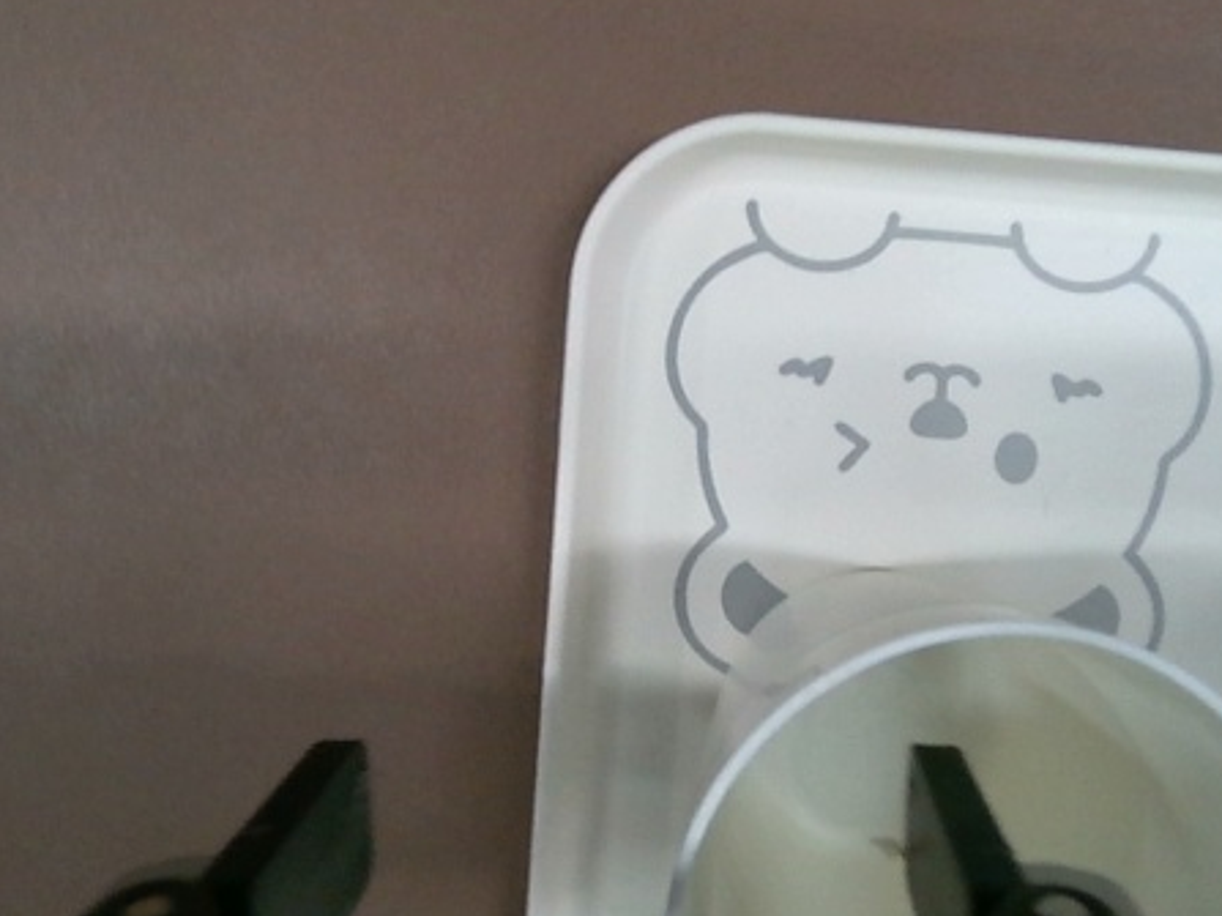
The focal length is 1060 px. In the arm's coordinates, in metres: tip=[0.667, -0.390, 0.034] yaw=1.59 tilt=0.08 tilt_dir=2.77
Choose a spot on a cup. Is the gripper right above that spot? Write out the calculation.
Cup: at (1116, 769)
Where the gripper would land: (643, 738)
Gap right in the image: about 0.076 m
Gap up in the image: about 0.005 m (measured parallel to the ground, though from here the point appears below the landing spot)
Image right, in the arm's axes = (cos(yaw), sin(yaw)) = (cos(1.59), sin(1.59)) = (-0.019, 1.000)
Image up, in the arm's axes = (-sin(yaw), cos(yaw)) = (-1.000, -0.019)
Move = gap right * image right + gap up * image up = 0.076 * (-0.019, 1.000) + 0.005 * (-1.000, -0.019) = (-0.006, 0.076) m
Target = tip + move = (0.667, -0.390) + (-0.006, 0.076) = (0.661, -0.314) m
Distance to move = sqrt((-0.006)^2 + 0.076^2) = 0.076 m
Lined up (within 0.02 m)? 0.076 >= 0.02, so no
